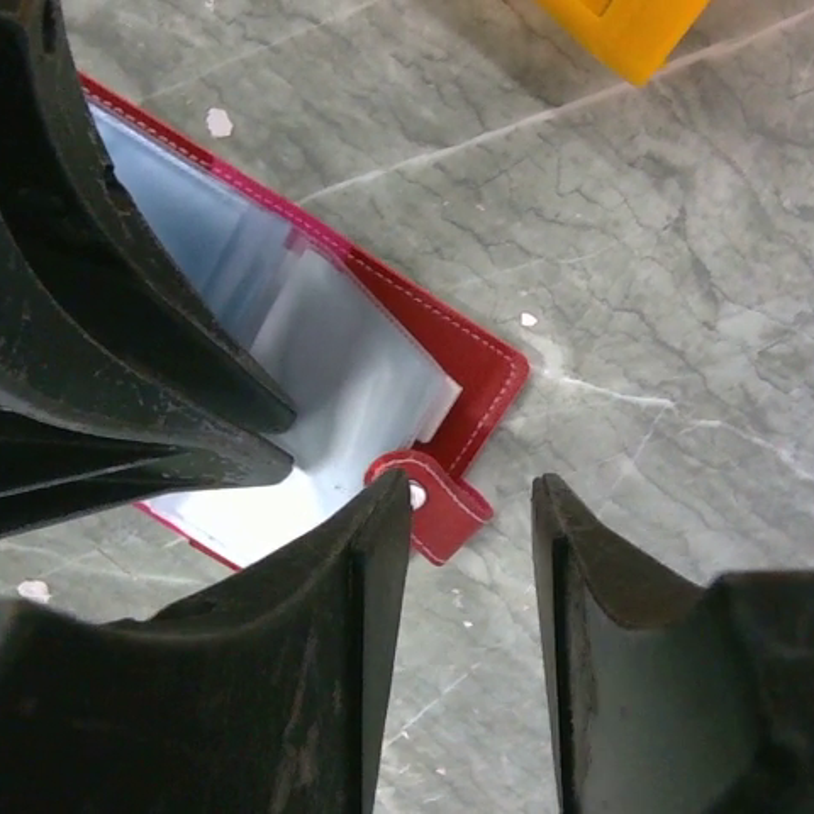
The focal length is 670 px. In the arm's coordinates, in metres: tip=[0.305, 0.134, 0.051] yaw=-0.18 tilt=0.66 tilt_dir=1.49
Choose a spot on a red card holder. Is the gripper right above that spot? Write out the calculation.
Red card holder: at (489, 368)
Spot straight below the gripper: (494, 433)
Offset right in the image ≈ -0.001 m
Offset up in the image ≈ 0.019 m
Image right, in the arm's axes = (cos(yaw), sin(yaw)) = (cos(-0.18), sin(-0.18)) = (0.984, -0.179)
Image up, in the arm's axes = (-sin(yaw), cos(yaw)) = (0.179, 0.984)
Move = offset right × image right + offset up × image up = -0.001 × (0.984, -0.179) + 0.019 × (0.179, 0.984) = (0.002, 0.019) m
Goal = tip + move = (0.305, 0.134) + (0.002, 0.019) = (0.307, 0.153) m
Distance to move = √(0.002² + 0.019²) = 0.019 m
Lined up (within 0.02 m)? 0.019 < 0.02, so yes
